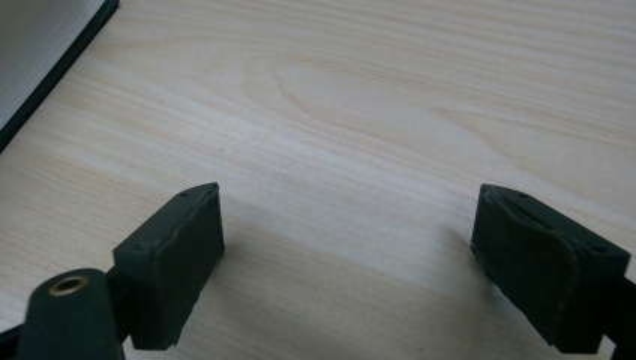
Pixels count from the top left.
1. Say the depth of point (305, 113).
Roughly 13.2 cm.
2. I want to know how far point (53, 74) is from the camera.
Roughly 14.0 cm.
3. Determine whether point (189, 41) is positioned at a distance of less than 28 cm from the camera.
Yes.
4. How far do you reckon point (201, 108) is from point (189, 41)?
Roughly 4.4 cm.
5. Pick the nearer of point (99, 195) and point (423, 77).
Point (99, 195).
